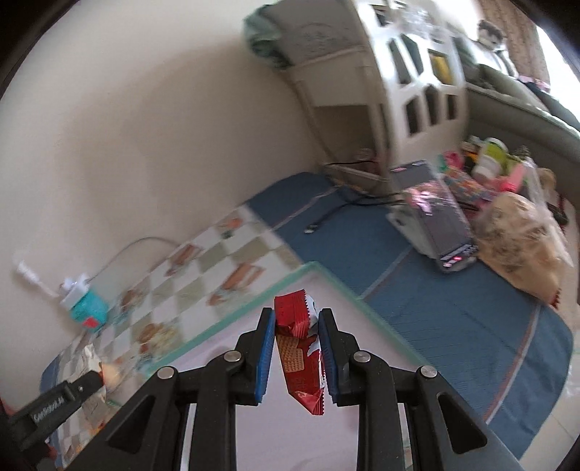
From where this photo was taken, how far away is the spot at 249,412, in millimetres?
About 197 mm from the camera.
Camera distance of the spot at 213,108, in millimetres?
The camera is 388 mm from the spot at 213,108.
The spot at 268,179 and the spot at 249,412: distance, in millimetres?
Close to 508 mm.
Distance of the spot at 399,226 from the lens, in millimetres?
Maybe 320 mm.
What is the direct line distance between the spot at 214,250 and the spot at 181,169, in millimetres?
About 201 mm, straight-line.
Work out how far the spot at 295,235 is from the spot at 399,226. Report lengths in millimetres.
Around 176 mm, point to point.
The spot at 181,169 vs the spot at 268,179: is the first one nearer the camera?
yes
